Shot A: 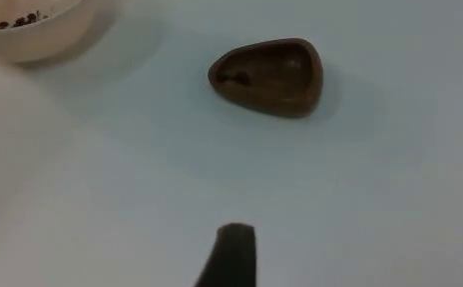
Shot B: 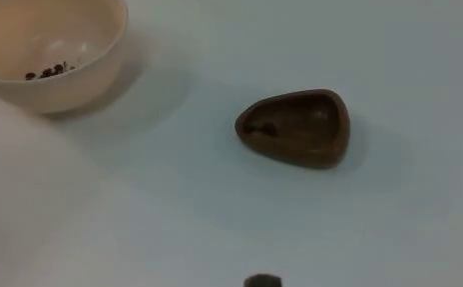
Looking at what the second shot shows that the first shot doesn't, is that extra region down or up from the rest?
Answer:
Up.
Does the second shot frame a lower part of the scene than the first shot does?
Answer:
No.
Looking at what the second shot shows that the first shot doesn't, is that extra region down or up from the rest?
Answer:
Up.
